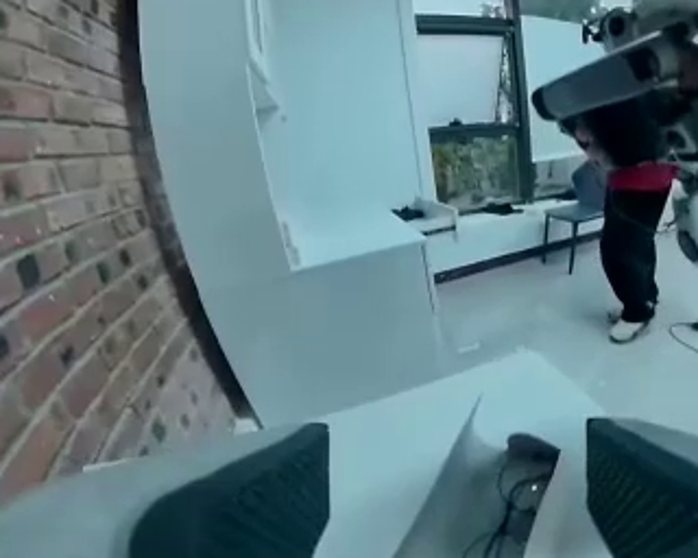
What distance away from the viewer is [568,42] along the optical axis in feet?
6.556

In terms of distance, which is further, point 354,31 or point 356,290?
point 354,31

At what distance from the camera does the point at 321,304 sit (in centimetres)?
89.4

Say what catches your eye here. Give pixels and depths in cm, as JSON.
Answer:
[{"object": "case", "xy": [472, 539], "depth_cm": 19.3}]

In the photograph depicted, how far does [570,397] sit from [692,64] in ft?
1.072

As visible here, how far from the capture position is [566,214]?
182.8 cm

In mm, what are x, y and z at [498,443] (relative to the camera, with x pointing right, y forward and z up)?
(127, 261, -154)

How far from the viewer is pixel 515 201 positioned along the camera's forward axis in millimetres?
2486

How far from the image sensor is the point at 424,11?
1.920 metres

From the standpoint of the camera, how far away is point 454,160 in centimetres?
238.6

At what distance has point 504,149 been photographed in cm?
237.3

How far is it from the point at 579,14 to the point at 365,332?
3.259 m

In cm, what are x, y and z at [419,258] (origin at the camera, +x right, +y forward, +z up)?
(18.8, 87.8, 5.6)

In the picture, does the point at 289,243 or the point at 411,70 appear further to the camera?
the point at 411,70

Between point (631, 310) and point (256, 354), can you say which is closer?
point (256, 354)

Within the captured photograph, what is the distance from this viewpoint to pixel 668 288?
52.47 inches

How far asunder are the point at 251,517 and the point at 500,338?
1.676m

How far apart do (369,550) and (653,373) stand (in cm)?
141.8
